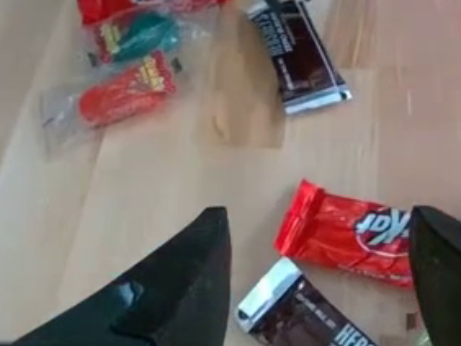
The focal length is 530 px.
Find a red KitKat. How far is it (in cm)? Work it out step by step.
Position in the image: (347, 229)
Edges: (341, 270), (362, 199)
Size in the image = √((362 - 341)² + (270 - 199)²) = 74 px
Actual size ≈ 3.1 cm
Depth = focal length · actual size / size in the image = 530 · 3.1 / 74 = 22.2 cm
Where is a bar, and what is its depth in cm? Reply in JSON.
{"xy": [299, 54], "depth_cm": 26.6}
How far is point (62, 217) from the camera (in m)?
0.236
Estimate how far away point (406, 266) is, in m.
0.201
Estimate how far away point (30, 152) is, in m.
0.254
